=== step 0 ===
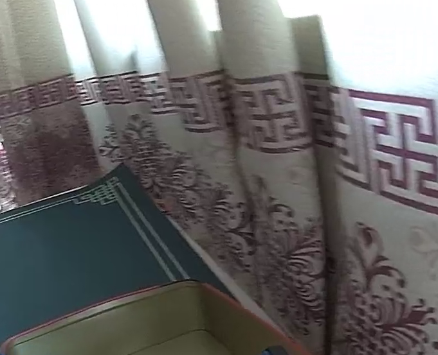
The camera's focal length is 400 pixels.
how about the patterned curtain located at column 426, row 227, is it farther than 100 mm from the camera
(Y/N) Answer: Y.
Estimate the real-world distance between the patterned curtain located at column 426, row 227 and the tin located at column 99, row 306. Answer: About 255 mm.
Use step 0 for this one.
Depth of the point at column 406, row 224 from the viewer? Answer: About 169 mm.
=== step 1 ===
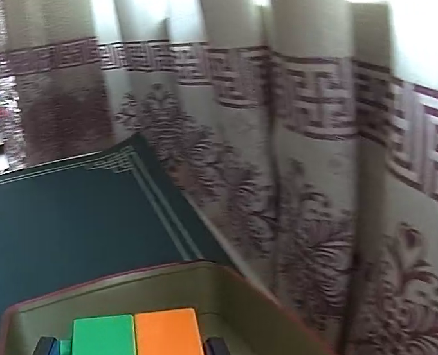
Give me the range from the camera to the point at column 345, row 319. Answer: About 278 mm.
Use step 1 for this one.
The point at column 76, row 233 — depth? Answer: About 451 mm.
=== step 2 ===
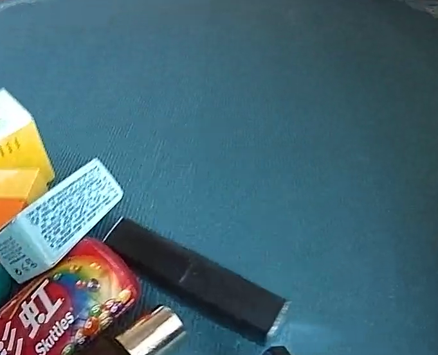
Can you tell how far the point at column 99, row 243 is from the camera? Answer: About 145 mm.
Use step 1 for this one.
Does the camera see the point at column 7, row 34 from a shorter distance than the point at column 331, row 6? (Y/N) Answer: N.
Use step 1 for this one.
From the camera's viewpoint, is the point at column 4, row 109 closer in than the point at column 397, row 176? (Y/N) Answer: N.
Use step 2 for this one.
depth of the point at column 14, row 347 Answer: About 109 mm.
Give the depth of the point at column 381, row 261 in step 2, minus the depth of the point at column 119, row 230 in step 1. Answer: -293 mm.
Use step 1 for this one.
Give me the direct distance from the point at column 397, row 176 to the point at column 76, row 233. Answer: About 379 mm.
